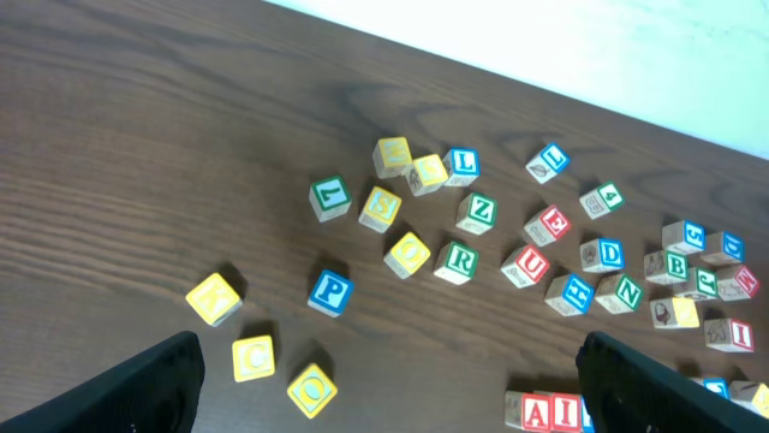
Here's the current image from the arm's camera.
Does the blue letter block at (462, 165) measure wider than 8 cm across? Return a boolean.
False

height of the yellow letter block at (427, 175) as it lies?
3.1 cm

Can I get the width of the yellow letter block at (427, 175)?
4.1 cm

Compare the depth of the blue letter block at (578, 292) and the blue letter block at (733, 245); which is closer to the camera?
The blue letter block at (578, 292)

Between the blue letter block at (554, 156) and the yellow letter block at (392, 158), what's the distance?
19.5 cm

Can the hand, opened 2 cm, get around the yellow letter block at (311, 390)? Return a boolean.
False

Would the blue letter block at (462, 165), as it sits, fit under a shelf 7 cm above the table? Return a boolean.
True

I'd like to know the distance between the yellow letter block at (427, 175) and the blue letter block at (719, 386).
37.3 cm

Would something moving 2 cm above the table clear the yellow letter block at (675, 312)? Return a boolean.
False

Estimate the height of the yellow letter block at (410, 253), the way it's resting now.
3.1 cm

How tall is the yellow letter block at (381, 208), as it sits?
3.1 cm

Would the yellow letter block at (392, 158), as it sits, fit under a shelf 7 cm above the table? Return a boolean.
True

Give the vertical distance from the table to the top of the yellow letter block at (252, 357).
3.1 cm

